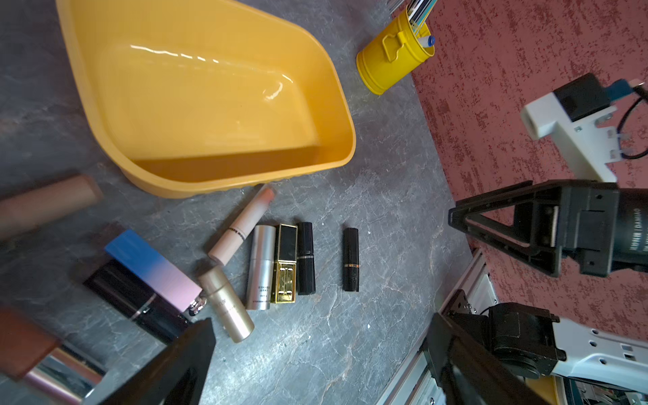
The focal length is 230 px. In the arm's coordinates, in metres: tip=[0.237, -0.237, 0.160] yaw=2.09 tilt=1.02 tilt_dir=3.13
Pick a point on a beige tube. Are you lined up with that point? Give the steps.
Beige tube: pixel (226, 302)
Spot straight below the gripper: (222, 310)
Gap right in the image ≈ 0.002 m
Gap up in the image ≈ 0.006 m
Image right, in the arm's axes = (cos(yaw), sin(yaw)) = (cos(2.09), sin(2.09)) = (-0.496, 0.868)
Image up, in the arm's axes = (-sin(yaw), cos(yaw)) = (-0.868, -0.496)
Move = gap right × image right + gap up × image up = 0.002 × (-0.496, 0.868) + 0.006 × (-0.868, -0.496) = (-0.006, -0.001) m
Goal = tip + move = (0.237, -0.237) + (-0.006, -0.001) = (0.231, -0.238) m
Distance to move = √((-0.006)² + (-0.001)²) = 0.006 m
Lined up (within 0.02 m)? 0.006 < 0.02, so yes
